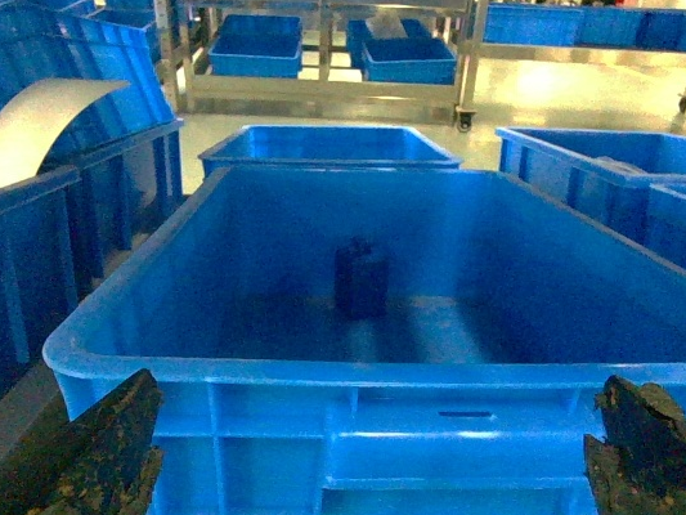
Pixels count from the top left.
- What's the straight distance from the spot at 301,426 over to the spot at 3,263 (centimeters)? Round it. Say it as you would aloud.
- Thirty-six centimetres
- distance camera the spot at 301,426
I need it in centimeters. Round it. Say it as you would aloud.
- Nineteen centimetres
- From where this photo was taken, how far away is the spot at 94,330 (centimeters)? Round it. Say it as you would aloud.
- Twenty-one centimetres
- Compare the depth of the spot at 276,144 and the spot at 34,92; which is closer to the camera?
- The spot at 34,92
- what depth is the spot at 3,263 at
I need it in centimeters. Round it. Say it as you would aloud.
- Forty-two centimetres
